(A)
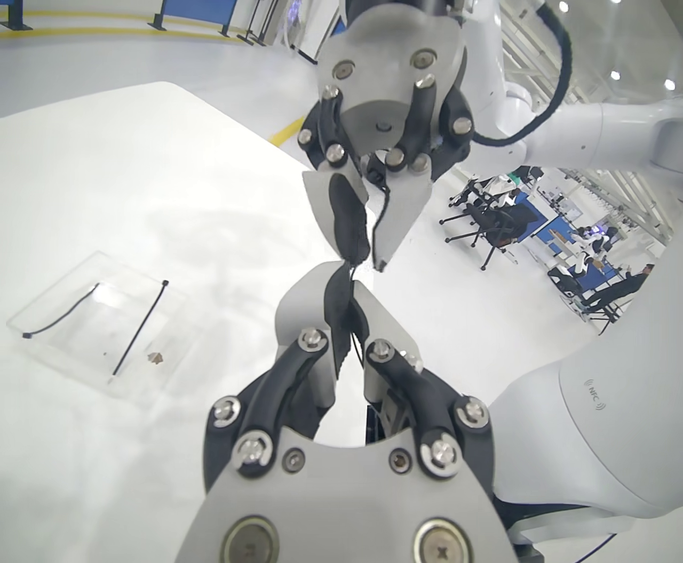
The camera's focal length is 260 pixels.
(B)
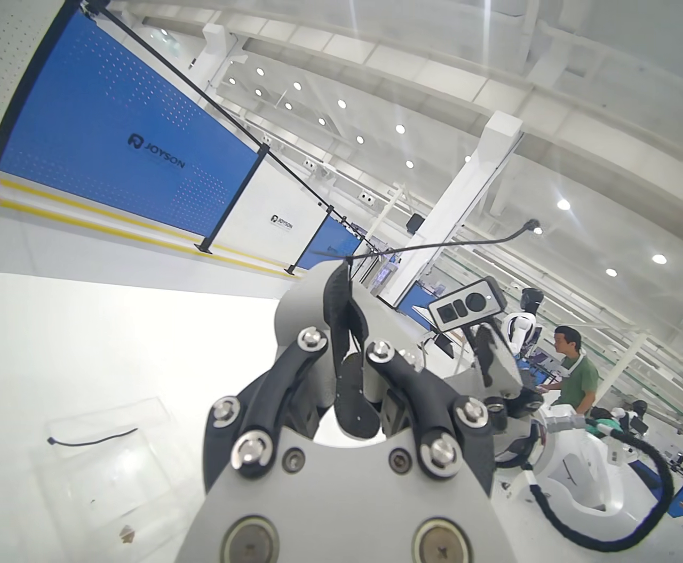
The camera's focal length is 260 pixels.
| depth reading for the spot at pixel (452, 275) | 5932 millimeters |
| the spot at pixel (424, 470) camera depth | 55 millimeters |
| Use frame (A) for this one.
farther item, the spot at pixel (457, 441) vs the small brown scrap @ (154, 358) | the small brown scrap @ (154, 358) |
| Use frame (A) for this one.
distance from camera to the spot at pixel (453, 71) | 106 millimeters |
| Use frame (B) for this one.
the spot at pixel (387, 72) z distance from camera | 4250 millimeters |
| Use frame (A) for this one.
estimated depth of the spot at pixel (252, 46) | 3504 millimeters |
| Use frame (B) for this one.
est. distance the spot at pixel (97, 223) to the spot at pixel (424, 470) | 2395 millimeters |
